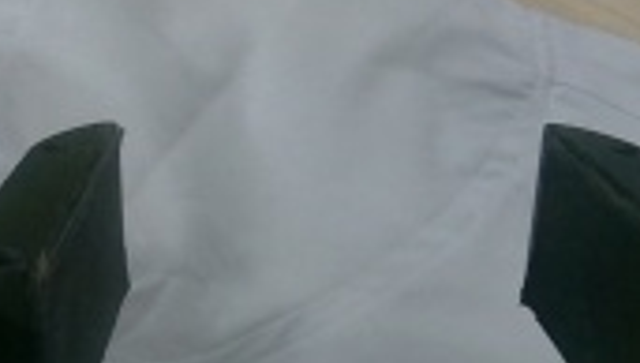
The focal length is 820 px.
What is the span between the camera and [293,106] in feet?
0.656

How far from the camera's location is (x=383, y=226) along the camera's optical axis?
0.187 metres

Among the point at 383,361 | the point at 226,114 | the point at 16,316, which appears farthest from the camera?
the point at 226,114

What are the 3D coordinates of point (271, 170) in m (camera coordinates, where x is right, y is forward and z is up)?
(-0.012, 0.191, 0.003)

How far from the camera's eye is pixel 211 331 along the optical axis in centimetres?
17.2

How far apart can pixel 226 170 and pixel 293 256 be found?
25 millimetres

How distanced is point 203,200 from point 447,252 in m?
0.055

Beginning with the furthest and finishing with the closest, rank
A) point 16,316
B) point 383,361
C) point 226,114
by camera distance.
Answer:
point 226,114
point 383,361
point 16,316

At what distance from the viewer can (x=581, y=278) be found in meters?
0.089

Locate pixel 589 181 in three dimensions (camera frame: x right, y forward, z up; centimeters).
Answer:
(2.8, 8.7, 0.0)

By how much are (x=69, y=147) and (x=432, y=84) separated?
0.127 meters

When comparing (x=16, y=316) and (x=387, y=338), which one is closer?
(x=16, y=316)

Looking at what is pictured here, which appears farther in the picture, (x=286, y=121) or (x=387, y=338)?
(x=286, y=121)

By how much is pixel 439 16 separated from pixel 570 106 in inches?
1.55

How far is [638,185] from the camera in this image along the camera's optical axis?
3.33 inches

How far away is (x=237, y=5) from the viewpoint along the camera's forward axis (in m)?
0.210

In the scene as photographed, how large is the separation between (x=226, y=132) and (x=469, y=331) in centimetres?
7.0

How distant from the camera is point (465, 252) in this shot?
186mm

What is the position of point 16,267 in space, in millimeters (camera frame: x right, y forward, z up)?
(-26, 68, -7)

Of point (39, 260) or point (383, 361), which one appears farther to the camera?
point (383, 361)

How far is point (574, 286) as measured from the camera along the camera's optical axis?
0.297ft

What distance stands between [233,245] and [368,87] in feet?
0.175

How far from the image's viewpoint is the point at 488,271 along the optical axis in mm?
185
